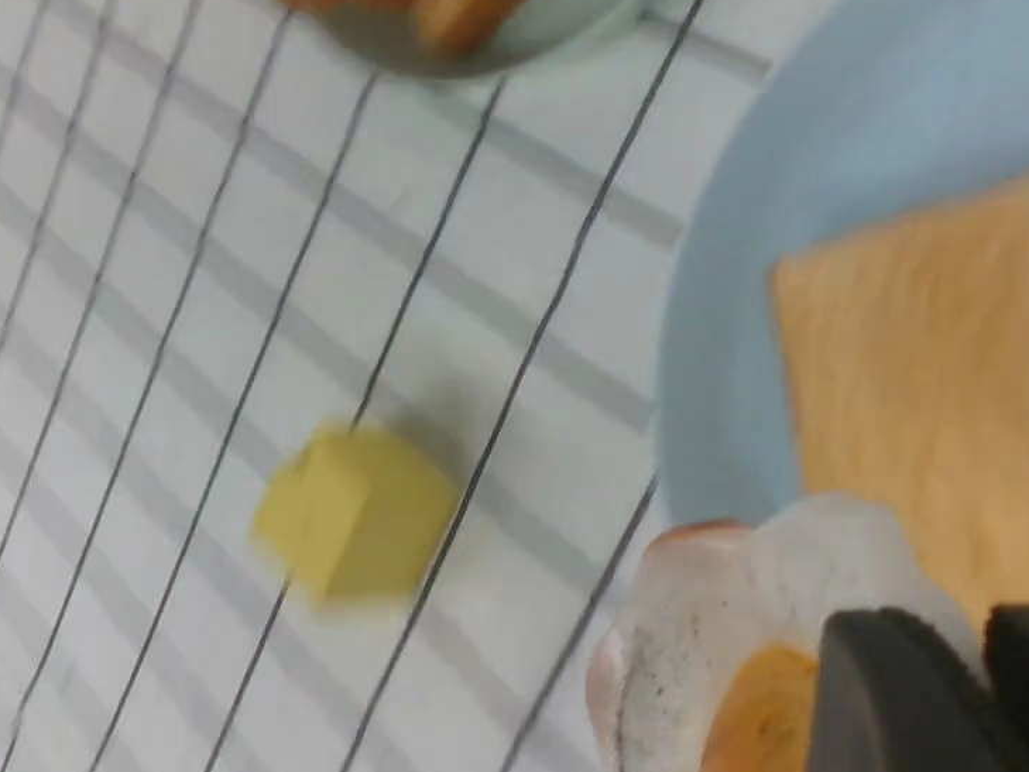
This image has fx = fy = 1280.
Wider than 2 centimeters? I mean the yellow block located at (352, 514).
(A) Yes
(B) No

(A) Yes

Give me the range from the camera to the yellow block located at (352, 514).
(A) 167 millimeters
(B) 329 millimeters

(B) 329 millimeters

